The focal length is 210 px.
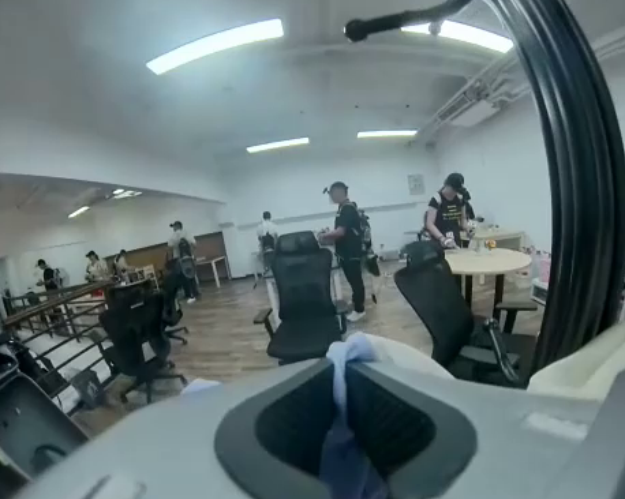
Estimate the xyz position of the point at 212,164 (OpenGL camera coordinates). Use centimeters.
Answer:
(-227.7, 191.9, -430.2)

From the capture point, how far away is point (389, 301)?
2.625 m

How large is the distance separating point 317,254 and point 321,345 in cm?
70.2

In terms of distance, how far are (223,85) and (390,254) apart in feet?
15.767

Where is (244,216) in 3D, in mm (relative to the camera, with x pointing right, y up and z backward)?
(-1628, 806, -4867)

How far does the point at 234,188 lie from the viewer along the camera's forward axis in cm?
475.5

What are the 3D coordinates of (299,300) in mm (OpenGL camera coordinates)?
(-106, -406, -1602)

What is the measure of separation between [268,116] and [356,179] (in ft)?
7.809

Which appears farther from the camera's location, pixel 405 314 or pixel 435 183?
pixel 435 183

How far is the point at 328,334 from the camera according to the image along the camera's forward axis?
52.66 inches

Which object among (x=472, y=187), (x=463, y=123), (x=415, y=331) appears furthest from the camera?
(x=472, y=187)

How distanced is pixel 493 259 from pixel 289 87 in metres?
3.407

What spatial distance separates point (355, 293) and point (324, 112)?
130.05 inches

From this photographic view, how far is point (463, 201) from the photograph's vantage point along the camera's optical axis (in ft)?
6.036

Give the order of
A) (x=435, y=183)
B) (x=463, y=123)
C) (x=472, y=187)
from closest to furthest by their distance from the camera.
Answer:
(x=463, y=123)
(x=472, y=187)
(x=435, y=183)

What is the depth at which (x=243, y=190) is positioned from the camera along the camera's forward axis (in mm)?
4757

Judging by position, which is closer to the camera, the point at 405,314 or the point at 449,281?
the point at 449,281

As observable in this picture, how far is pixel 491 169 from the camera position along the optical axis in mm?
2738

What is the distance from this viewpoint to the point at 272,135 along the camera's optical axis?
404.0 cm

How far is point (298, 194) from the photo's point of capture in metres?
4.735

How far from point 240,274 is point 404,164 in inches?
196.86

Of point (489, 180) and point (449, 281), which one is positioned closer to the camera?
point (449, 281)

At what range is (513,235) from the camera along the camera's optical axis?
2.217m
